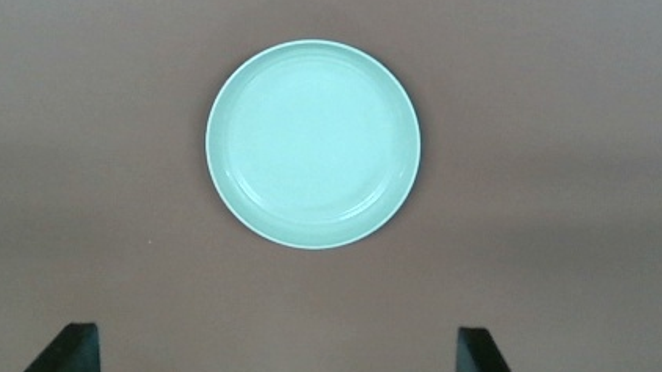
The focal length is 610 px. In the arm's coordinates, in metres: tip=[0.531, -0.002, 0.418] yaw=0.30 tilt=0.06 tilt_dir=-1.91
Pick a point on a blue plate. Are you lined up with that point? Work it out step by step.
Blue plate: pixel (311, 137)
Going straight down, the gripper lands at: (324, 111)
Gap right in the picture ≈ -0.012 m
Gap up in the picture ≈ -0.026 m
Picture right, in the arm's axes = (cos(yaw), sin(yaw)) = (cos(0.30), sin(0.30)) = (0.955, 0.296)
Picture up, in the arm's axes = (-sin(yaw), cos(yaw)) = (-0.296, 0.955)
Move = gap right × picture right + gap up × picture up = -0.012 × (0.955, 0.296) + (-0.026) × (-0.296, 0.955) = (-0.004, -0.028) m
Goal = tip + move = (0.531, -0.002) + (-0.004, -0.028) = (0.527, -0.030) m
Length of the move = √((-0.004)² + (-0.028)²) = 0.028 m
Lined up (within 0.02 m)? 0.028 ≥ 0.02, so no
